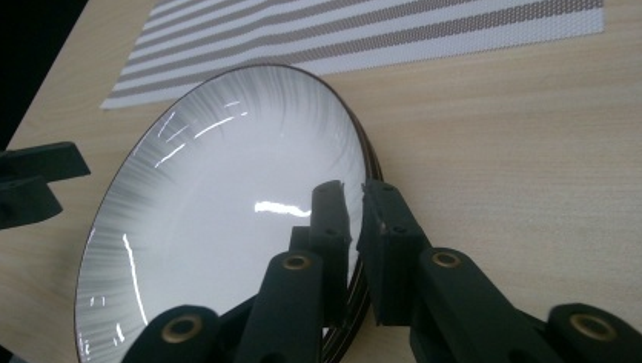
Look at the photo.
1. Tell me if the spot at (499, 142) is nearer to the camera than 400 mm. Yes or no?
yes
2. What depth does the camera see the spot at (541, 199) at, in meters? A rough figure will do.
about 0.14 m
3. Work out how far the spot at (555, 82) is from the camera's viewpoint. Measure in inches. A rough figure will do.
about 6 in
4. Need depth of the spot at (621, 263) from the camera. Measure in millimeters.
about 120 mm
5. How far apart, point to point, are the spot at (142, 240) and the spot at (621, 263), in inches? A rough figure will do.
about 10 in
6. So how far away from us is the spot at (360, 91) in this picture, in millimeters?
about 209 mm
